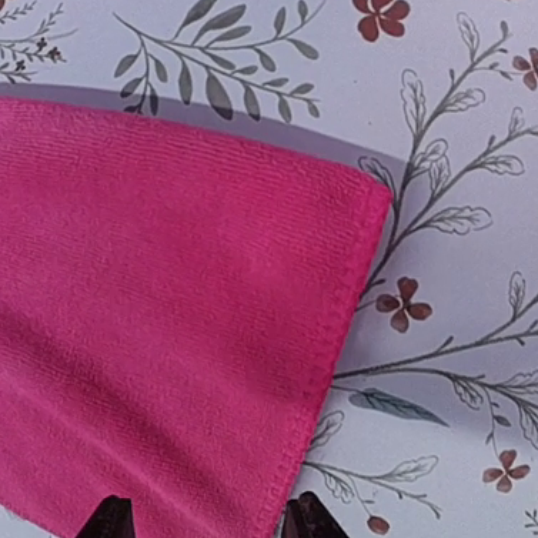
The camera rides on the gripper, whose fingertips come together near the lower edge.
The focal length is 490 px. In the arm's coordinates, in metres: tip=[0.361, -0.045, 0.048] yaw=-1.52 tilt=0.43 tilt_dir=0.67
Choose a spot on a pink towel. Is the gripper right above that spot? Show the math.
Pink towel: pixel (96, 304)
Where the gripper would land: (244, 435)
Error right in the image ≈ -0.044 m
Error up in the image ≈ 0.037 m
Image right, in the arm's axes = (cos(yaw), sin(yaw)) = (cos(-1.52), sin(-1.52)) = (0.051, -0.999)
Image up, in the arm's axes = (-sin(yaw), cos(yaw)) = (0.999, 0.051)
Move = error right * image right + error up * image up = -0.044 * (0.051, -0.999) + 0.037 * (0.999, 0.051) = (0.035, 0.046) m
Goal = tip + move = (0.361, -0.045) + (0.035, 0.046) = (0.396, 0.001) m
Distance to move = sqrt(0.035^2 + 0.046^2) = 0.058 m
Lined up (within 0.02 m)? 0.058 >= 0.02, so no
